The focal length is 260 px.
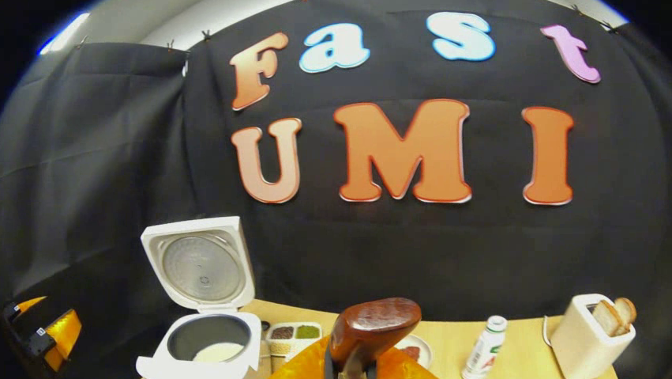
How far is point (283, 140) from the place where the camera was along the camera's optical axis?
79.6 centimetres

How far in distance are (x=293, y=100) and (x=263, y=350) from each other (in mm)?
789

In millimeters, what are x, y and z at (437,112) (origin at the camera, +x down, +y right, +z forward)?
(-239, 262, 608)

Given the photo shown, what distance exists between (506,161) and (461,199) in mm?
175

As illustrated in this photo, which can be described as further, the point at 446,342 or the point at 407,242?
the point at 407,242

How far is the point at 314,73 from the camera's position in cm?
73.0

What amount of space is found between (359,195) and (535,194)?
506 mm

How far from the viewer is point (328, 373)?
8.1 centimetres

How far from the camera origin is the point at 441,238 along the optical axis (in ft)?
2.12

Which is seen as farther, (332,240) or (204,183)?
(204,183)

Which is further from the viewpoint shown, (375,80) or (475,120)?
(375,80)

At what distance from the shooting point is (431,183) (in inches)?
25.15

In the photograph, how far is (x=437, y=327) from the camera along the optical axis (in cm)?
57.9

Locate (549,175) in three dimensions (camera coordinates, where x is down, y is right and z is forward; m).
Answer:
(-0.071, 0.567, 0.500)

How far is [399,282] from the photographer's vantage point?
0.71 meters

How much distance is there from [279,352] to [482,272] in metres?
0.63

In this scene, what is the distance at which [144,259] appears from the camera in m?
0.81
